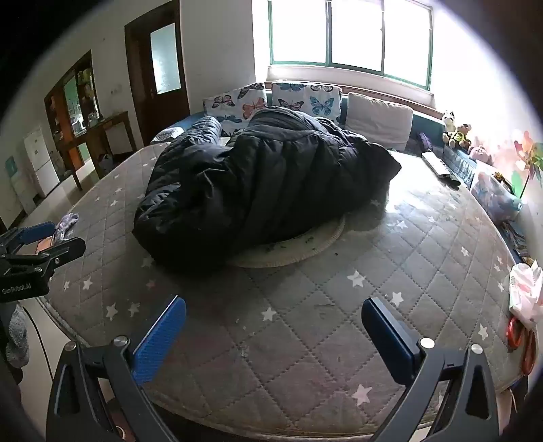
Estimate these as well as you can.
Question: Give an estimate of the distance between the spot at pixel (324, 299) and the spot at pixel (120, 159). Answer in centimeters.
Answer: About 349.0 cm apart.

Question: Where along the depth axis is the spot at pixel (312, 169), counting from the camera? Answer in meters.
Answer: 0.261 m.

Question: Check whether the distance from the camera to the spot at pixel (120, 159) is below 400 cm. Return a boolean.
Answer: True

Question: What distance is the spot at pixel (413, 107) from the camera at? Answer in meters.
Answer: Roughly 1.621 m.

